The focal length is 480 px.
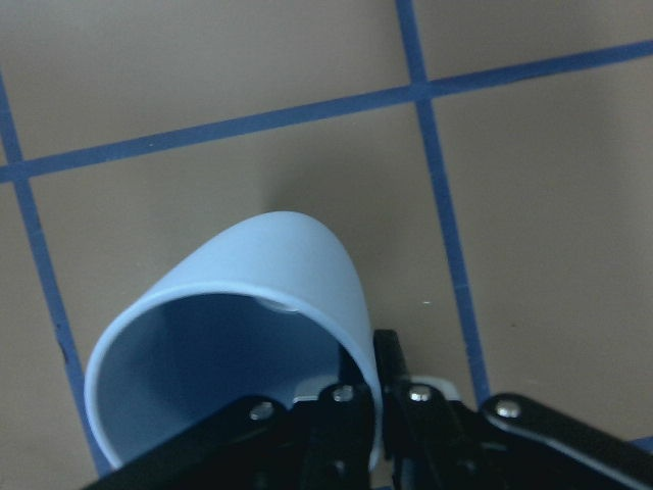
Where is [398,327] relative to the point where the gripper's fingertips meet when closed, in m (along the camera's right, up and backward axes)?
(0.026, -0.011, -0.125)

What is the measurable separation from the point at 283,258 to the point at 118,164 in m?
0.17

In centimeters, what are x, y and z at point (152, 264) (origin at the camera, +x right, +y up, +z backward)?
(-10.7, -1.3, -27.9)

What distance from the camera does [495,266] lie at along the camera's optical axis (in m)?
0.28

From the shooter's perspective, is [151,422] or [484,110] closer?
[151,422]

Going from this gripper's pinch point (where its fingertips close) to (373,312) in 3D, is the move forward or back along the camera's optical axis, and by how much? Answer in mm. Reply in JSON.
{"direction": "forward", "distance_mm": 124}

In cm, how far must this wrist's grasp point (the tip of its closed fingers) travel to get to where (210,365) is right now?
7.0

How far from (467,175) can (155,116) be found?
181mm

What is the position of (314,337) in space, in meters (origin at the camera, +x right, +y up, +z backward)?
(-0.009, -0.043, -0.217)

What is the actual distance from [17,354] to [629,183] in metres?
0.38

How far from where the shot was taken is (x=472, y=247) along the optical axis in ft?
0.92

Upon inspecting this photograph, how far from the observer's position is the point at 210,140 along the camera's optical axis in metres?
0.27

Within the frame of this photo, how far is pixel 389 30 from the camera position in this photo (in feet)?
0.87

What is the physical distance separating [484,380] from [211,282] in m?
0.22

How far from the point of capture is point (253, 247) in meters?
0.16

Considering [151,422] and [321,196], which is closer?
[151,422]

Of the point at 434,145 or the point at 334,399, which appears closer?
the point at 334,399

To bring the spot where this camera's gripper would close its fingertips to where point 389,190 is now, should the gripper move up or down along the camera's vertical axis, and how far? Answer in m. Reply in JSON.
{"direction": "up", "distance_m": 0.069}

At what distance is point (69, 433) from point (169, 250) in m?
0.13

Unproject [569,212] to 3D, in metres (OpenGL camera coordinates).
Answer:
(0.137, 0.018, -0.277)

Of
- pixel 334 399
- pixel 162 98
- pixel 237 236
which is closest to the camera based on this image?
pixel 334 399

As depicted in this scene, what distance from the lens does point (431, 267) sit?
0.28m

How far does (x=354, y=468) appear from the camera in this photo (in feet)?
0.28

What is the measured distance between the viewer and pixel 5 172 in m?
0.27

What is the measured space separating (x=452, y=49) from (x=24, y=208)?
26.1 centimetres

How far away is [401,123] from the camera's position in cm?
27.1

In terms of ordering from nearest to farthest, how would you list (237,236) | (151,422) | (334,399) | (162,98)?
(334,399) → (151,422) → (237,236) → (162,98)
